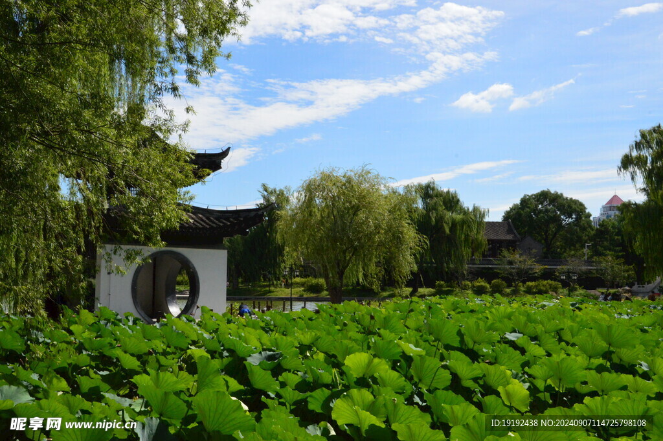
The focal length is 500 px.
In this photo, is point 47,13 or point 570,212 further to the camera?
point 570,212

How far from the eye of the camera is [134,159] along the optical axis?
497cm

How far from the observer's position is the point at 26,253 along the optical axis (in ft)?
13.5

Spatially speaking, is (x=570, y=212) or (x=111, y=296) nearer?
(x=111, y=296)

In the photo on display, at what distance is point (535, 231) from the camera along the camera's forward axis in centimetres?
4925

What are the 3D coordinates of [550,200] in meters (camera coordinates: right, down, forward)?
(21.28, -1.95, 48.78)

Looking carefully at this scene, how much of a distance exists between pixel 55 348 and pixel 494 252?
4470 cm

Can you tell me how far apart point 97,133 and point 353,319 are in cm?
281

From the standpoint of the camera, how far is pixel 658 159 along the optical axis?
740 inches

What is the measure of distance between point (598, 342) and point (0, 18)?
4.78 metres

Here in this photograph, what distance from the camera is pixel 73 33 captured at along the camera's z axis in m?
4.43

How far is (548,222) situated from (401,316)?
4895 centimetres

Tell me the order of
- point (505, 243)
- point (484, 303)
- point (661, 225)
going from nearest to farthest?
point (484, 303), point (661, 225), point (505, 243)

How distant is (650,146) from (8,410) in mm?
22452

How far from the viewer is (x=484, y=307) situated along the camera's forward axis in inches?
210

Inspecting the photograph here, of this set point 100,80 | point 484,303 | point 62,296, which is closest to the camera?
point 100,80

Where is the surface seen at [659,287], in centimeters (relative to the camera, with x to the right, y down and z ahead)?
(1910, 388, 2917)

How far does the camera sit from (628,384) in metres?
1.94

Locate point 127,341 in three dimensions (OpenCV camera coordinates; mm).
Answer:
(-1020, 605, 2502)

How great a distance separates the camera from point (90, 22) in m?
4.30

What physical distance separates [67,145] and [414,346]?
3.29 m

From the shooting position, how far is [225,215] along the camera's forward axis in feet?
38.2

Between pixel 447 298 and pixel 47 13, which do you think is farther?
pixel 447 298
